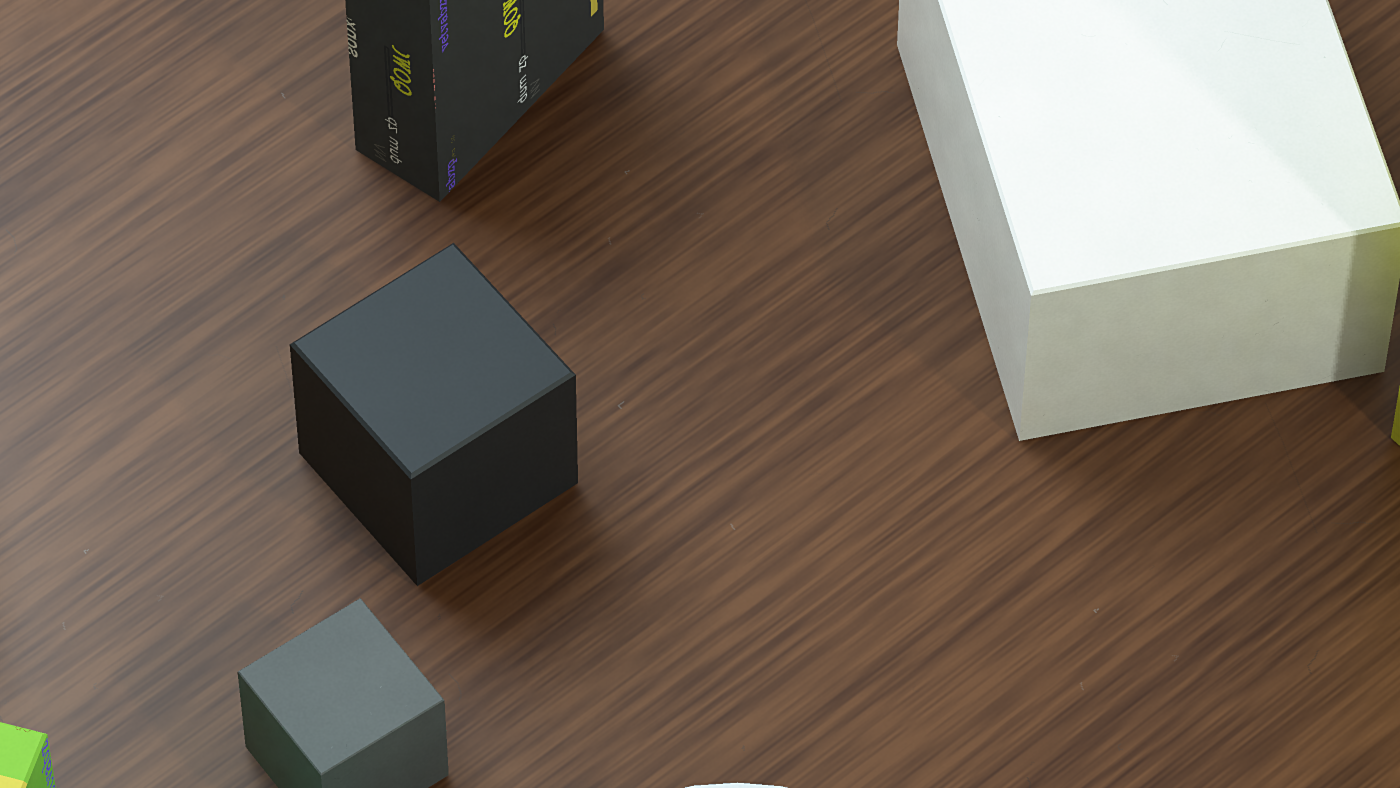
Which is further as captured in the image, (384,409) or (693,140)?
(693,140)

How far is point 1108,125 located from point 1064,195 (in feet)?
0.08

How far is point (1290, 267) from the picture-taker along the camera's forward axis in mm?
1481

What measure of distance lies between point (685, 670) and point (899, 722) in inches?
2.03

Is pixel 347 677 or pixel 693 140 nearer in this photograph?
pixel 347 677

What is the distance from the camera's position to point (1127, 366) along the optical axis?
1.50 metres

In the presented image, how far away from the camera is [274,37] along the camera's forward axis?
1.58 m

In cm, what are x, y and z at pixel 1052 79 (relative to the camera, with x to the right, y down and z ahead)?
(8.3, -7.4, 150.0)

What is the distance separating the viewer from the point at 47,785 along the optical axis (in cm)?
139.8

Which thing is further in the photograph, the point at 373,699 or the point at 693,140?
the point at 693,140

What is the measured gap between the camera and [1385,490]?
1510 millimetres

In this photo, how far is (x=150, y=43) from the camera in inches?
62.31

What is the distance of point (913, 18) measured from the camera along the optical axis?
5.092 ft

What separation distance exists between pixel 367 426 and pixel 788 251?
5.39 inches

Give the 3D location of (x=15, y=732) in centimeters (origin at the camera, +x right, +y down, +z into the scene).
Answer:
(-14.9, 7.4, 138.6)

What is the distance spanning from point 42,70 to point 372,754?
0.768ft

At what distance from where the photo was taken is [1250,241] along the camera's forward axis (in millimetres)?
1474

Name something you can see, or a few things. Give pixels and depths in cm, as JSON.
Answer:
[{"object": "block", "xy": [435, 413], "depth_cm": 146.4}]
